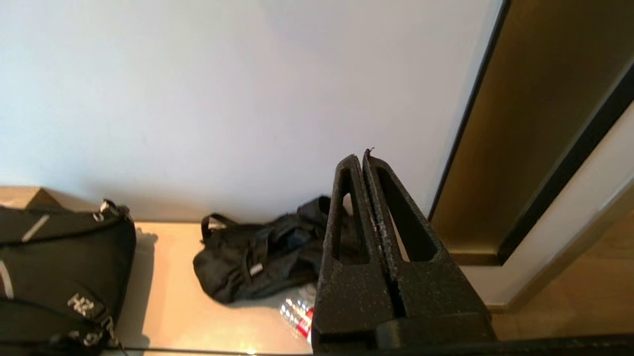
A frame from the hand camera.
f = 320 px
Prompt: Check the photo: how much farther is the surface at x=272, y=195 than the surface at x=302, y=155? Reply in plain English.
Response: The surface at x=272, y=195 sits 0.109 m further back.

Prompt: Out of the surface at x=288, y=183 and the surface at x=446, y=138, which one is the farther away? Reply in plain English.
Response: It would be the surface at x=288, y=183.

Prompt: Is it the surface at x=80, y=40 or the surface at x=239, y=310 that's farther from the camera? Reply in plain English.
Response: Probably the surface at x=239, y=310.

